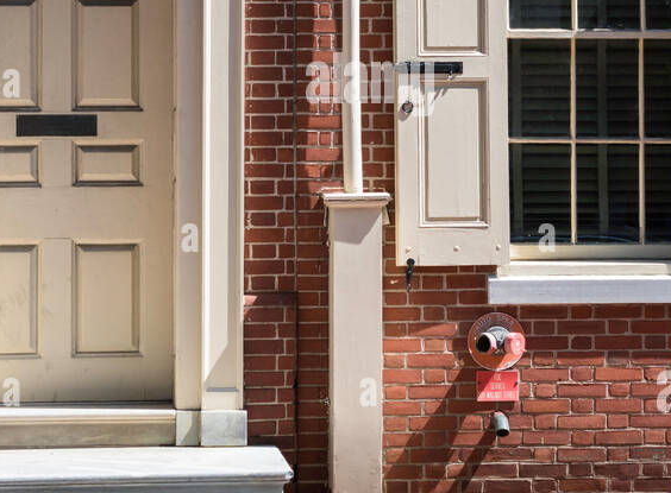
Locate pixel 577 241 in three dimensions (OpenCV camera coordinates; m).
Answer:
(1.16, -0.02, 7.17)

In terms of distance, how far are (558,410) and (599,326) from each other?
436mm

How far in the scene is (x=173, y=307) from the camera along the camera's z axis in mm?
6959

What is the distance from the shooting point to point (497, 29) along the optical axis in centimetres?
690

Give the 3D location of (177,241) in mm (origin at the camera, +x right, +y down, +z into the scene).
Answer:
(-712, -23, 6803)

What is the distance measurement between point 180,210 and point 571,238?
1.88m

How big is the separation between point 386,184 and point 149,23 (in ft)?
4.37

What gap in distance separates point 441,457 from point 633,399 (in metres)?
0.94

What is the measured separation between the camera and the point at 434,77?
6.89 meters

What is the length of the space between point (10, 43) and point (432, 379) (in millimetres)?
2493

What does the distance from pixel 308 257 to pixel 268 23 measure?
1100mm

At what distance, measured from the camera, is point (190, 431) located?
22.3 ft

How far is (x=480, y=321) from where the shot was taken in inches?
275

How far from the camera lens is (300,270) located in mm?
6949

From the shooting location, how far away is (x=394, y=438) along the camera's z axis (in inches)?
275

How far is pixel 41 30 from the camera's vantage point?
6.87 metres

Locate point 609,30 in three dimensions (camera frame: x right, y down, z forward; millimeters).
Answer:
(1316, -1037, 7103)

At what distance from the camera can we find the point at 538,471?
7.04m
